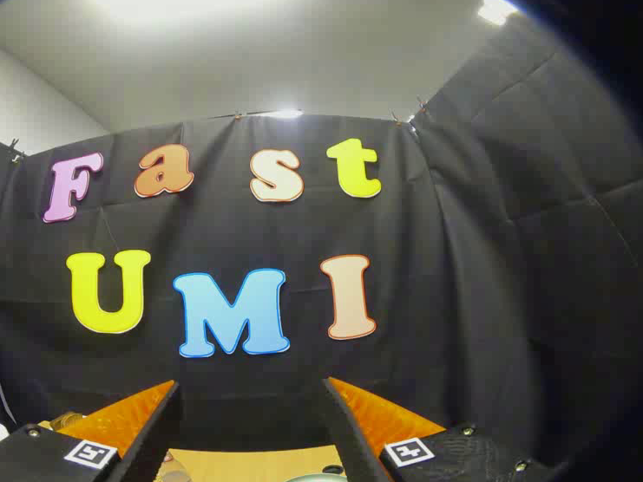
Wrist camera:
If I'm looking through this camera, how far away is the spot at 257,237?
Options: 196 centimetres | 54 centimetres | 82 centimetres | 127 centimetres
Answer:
82 centimetres
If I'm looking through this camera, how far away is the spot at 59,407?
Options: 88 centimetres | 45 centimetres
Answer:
45 centimetres
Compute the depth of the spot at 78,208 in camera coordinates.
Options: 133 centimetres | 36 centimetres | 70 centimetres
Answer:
70 centimetres
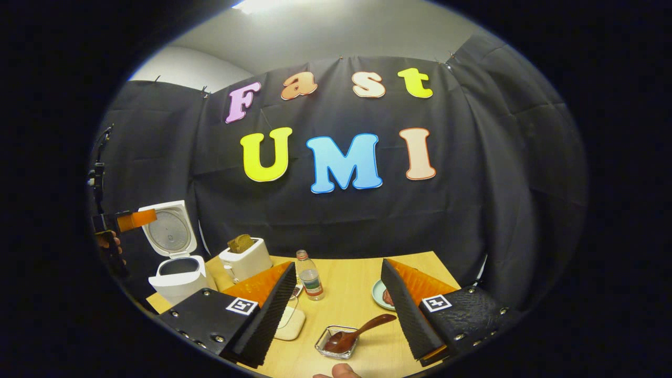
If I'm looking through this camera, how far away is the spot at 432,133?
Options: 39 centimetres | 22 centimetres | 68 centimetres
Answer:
68 centimetres
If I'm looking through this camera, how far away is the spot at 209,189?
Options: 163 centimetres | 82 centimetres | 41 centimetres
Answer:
82 centimetres
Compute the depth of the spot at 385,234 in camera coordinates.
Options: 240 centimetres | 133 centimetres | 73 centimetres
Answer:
73 centimetres
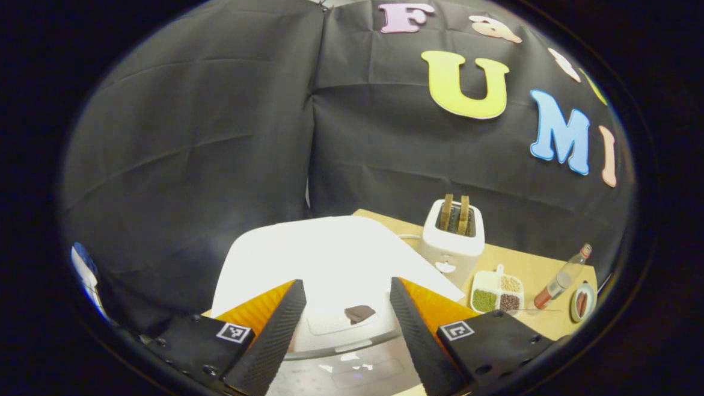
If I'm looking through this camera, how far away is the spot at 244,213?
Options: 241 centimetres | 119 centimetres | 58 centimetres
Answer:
58 centimetres
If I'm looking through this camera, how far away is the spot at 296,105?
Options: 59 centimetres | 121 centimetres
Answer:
59 centimetres
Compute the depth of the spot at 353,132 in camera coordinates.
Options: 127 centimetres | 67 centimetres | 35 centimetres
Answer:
67 centimetres
